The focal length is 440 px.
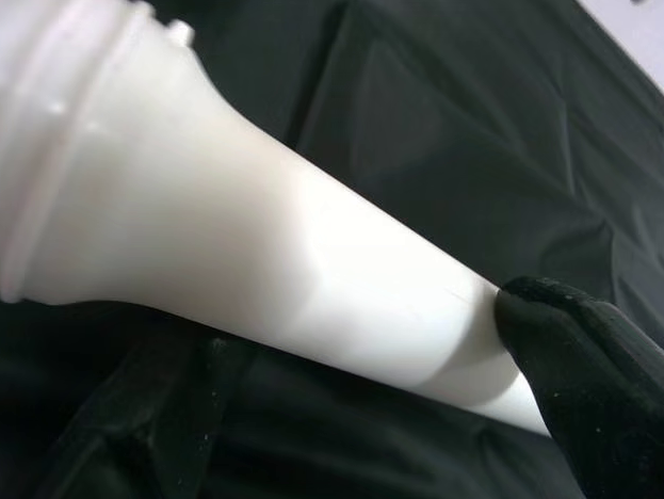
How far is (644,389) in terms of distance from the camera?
2.29 inches

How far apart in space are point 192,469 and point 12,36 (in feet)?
0.207

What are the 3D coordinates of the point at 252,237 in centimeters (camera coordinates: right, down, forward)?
(-1.1, -0.2, 6.3)

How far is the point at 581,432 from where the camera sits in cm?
6.8

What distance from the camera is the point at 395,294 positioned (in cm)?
8.0

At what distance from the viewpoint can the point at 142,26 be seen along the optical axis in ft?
0.183

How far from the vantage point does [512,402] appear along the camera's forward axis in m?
0.107

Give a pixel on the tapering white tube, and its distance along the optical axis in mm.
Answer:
(256, 253), 64 mm

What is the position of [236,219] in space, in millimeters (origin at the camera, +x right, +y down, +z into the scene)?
(-13, -4, 61)

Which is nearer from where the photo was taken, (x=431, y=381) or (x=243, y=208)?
(x=243, y=208)

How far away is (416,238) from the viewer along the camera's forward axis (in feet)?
0.297

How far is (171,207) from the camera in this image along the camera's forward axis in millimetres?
57

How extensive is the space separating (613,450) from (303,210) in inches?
2.25

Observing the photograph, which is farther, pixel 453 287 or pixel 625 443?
pixel 453 287

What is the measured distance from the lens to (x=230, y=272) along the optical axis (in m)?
0.064

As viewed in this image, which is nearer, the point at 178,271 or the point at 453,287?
the point at 178,271

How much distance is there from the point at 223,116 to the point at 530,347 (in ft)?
0.224
